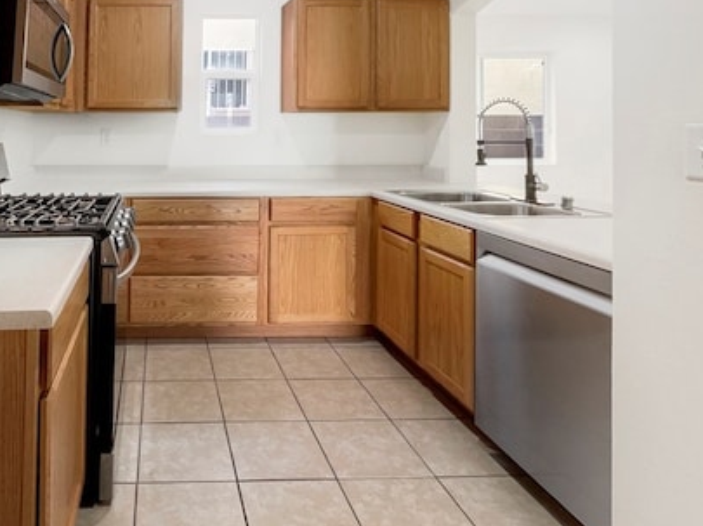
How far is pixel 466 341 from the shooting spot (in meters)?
3.21

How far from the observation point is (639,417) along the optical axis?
1.80 meters

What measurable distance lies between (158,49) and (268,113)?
838 millimetres

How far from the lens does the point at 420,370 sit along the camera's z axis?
13.2 feet

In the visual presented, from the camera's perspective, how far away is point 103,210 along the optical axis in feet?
10.3

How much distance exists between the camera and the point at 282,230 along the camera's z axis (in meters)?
4.74

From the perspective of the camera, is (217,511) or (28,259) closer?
(28,259)

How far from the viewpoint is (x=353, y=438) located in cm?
317

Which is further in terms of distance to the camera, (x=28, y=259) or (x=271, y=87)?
(x=271, y=87)

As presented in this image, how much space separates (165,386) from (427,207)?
146 centimetres

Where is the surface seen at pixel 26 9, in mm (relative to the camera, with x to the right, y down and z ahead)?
(-1014, -790, 2596)

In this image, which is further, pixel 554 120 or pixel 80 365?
pixel 554 120

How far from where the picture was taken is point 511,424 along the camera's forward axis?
109 inches

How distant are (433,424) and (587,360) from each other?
4.18ft

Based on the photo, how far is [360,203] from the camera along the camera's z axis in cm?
479

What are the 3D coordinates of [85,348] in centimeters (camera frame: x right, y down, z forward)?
(-76, 24, 235)

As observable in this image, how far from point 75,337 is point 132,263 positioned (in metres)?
0.97

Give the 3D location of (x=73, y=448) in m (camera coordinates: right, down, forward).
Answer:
(-0.70, 0.47, 2.07)

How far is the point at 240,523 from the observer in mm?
2390

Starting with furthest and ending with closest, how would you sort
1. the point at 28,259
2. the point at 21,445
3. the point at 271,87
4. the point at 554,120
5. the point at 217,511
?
1. the point at 554,120
2. the point at 271,87
3. the point at 217,511
4. the point at 28,259
5. the point at 21,445

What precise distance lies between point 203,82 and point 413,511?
3647 mm

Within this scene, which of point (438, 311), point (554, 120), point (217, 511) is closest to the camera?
point (217, 511)

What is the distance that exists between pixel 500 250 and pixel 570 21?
603 cm
